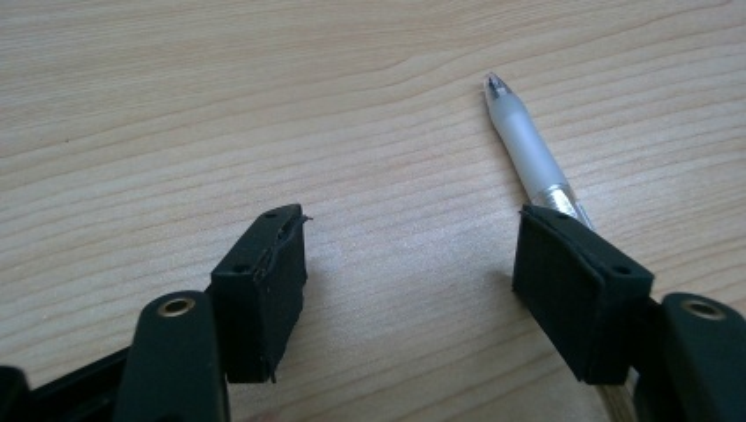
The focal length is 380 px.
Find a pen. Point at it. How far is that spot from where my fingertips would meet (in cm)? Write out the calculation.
Where the fingertips would meet: pixel (405, 236), depth ≈ 11.4 cm
Pen: pixel (544, 183), depth ≈ 11.2 cm
Ahead = object depth - fingertip depth = 11.2 - 11.4 = -0.2 cm
Right of the fingertips ≈ 4.1 cm
Down from the fingertips ≈ -1.6 cm
Distance = sqrt(ahead^2 + right^2 + down^2) = sqrt((-0.2)^2 + 4.1^2 + (-1.6)^2) = 4.4 cm
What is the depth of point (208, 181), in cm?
12.4
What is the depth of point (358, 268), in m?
0.109
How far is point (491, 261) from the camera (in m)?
0.110
